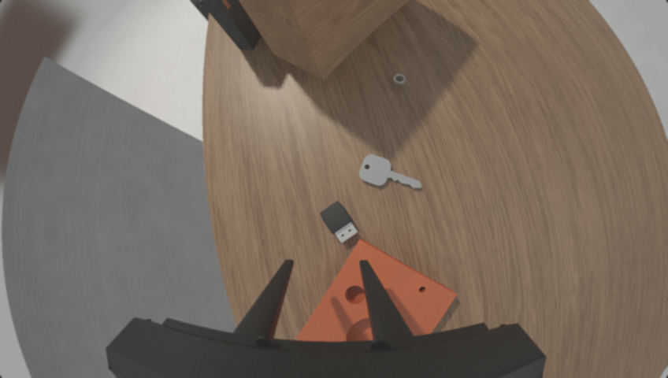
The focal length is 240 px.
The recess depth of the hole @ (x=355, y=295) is 10 mm.
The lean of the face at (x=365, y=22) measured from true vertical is 0 deg.
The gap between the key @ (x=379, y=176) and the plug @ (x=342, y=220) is 24 mm.
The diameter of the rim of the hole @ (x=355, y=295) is 14 mm.
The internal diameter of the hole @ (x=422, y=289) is 5 mm.
